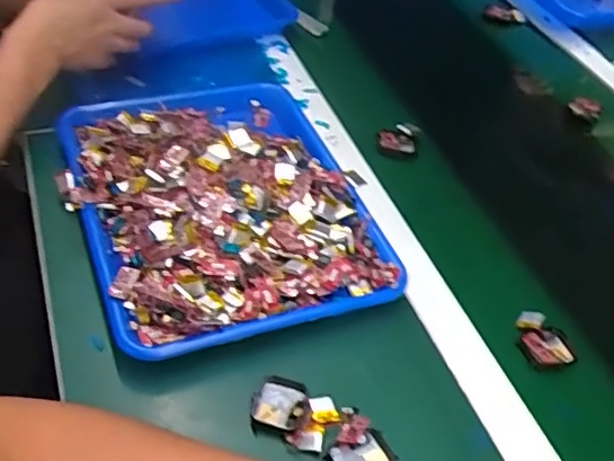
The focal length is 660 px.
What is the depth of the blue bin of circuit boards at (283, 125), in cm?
61.3
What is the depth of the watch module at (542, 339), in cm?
57.1
